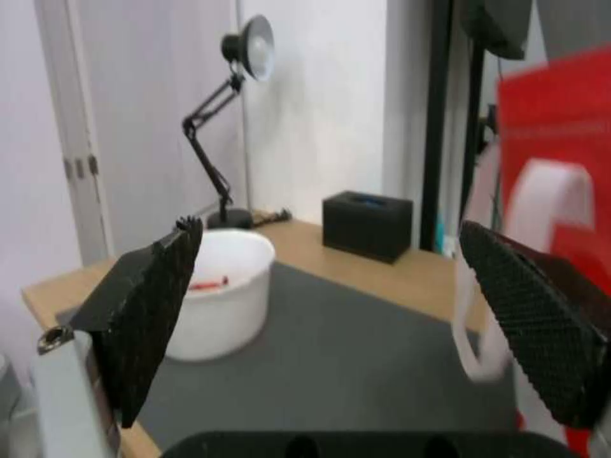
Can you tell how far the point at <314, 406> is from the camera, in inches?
15.6
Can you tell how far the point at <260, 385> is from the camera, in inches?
16.9
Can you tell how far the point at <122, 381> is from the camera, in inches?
3.0
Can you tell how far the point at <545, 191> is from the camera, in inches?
5.7
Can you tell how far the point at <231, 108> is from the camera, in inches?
42.7
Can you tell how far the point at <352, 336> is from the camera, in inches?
20.0
